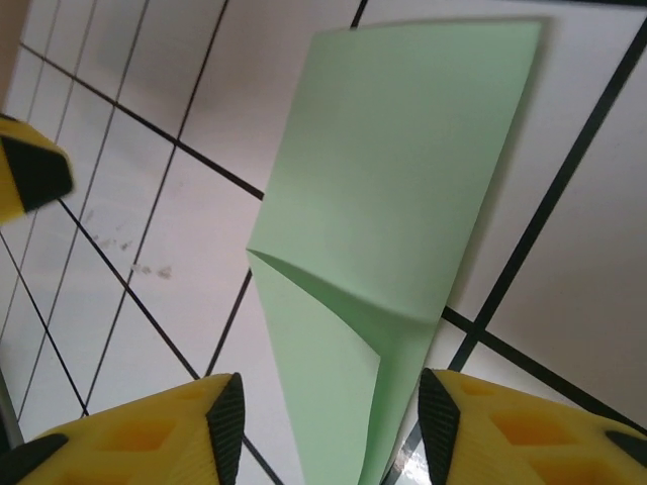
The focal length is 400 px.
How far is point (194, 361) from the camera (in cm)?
20.8
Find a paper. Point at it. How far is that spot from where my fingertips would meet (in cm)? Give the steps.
Where the fingertips would meet: pixel (332, 394), depth ≈ 9.3 cm
Paper: pixel (400, 118), depth ≈ 14.7 cm
Forward = object depth - fingertip depth = 14.7 - 9.3 = 5.4 cm
Right of the fingertips ≈ 2.7 cm
Down from the fingertips ≈ -8.2 cm
Straight-line distance = √(forward² + right² + down²) = √(5.4² + 2.7² + (-8.2)²) = 10.2 cm
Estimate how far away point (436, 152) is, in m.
0.14
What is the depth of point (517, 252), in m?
0.12
